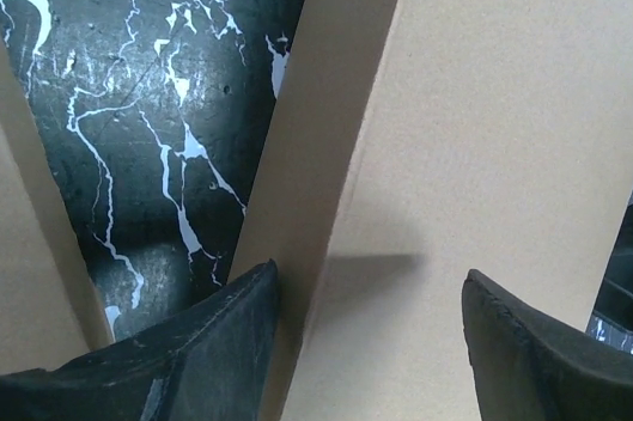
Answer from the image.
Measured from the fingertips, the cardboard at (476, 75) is 3.0 inches away.
